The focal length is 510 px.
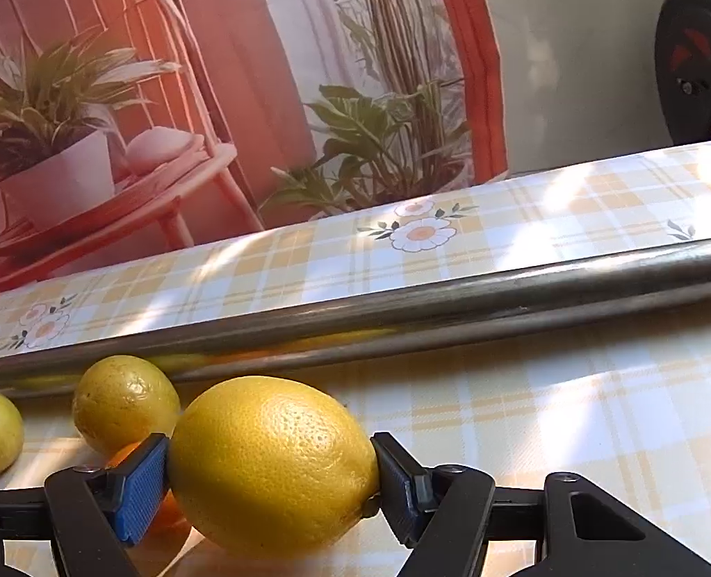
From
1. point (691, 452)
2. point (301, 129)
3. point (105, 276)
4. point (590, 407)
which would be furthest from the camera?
point (301, 129)

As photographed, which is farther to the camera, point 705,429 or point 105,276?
point 105,276

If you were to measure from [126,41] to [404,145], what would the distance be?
1.427 ft

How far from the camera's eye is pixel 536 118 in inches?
48.05

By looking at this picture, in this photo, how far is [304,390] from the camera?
135 mm

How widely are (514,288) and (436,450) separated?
2.81 inches

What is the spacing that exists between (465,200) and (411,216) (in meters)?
0.04

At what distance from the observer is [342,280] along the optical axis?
0.936 ft

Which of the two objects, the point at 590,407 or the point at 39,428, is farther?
the point at 39,428

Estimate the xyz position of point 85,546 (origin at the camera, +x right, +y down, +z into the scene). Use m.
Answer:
(-0.038, 0.037, 0.060)

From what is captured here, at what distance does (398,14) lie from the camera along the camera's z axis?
2.253 ft

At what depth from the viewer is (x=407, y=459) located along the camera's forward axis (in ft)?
0.39

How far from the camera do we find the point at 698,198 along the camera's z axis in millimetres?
268

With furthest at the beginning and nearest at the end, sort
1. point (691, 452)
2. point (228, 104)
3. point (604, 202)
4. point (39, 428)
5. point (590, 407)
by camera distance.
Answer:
point (228, 104), point (604, 202), point (39, 428), point (590, 407), point (691, 452)

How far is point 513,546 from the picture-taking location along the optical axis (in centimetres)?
14.0

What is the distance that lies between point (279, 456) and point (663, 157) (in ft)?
1.14

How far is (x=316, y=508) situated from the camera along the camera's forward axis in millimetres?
114

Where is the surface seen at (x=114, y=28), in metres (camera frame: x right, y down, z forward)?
(-0.262, -0.306, 0.496)

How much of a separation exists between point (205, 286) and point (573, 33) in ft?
3.86

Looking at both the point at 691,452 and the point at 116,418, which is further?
the point at 116,418

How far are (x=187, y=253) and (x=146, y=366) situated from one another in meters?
0.17

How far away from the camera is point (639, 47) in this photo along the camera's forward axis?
1.06 meters

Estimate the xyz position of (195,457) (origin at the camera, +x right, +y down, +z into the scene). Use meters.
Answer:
(-0.038, 0.041, 0.118)
